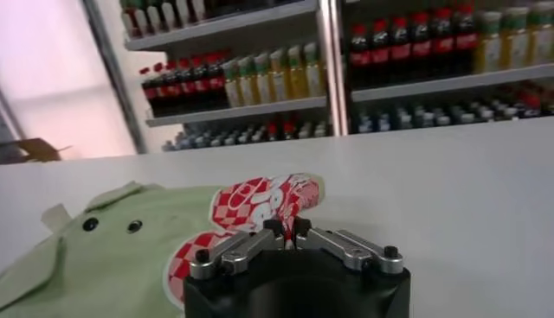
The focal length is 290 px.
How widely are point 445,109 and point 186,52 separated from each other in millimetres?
1322

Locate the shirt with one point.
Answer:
(112,250)

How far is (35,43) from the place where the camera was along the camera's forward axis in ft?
6.968

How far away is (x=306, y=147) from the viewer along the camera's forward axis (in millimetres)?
464

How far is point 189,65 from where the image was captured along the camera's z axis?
127.9cm

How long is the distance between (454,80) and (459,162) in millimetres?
847

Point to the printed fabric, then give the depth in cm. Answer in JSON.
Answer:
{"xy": [260, 203], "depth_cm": 26.4}

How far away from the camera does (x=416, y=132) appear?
0.439 meters

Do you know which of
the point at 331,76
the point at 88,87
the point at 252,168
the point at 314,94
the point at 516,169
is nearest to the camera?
the point at 516,169

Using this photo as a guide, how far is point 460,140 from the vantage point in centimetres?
38.4

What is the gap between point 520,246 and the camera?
20.5cm

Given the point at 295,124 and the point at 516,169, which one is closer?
the point at 516,169

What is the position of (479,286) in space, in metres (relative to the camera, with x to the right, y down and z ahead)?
(0.127, 0.079, 0.182)

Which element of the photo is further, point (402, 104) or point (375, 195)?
point (402, 104)

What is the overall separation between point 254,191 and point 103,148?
2.560 m

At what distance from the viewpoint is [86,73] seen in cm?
212.0

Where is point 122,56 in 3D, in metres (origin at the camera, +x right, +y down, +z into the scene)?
(-1.112, -0.744, 2.005)

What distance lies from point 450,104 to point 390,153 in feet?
3.496

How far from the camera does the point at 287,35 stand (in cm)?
139.0
